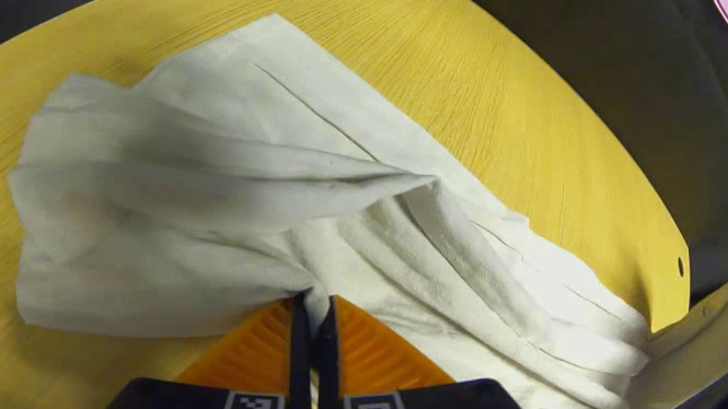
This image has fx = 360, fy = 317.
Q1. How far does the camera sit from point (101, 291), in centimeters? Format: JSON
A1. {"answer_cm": 10.0}

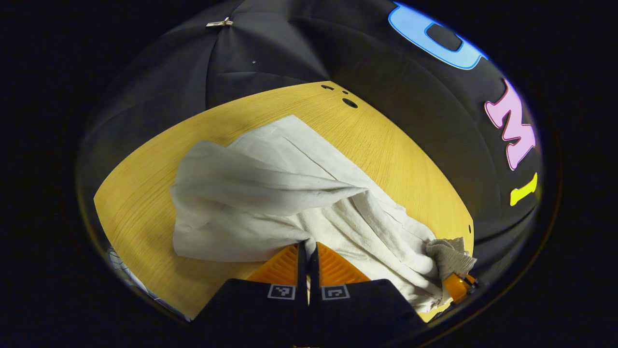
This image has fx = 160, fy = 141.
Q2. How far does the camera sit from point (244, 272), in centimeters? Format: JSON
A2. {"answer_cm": 10.4}

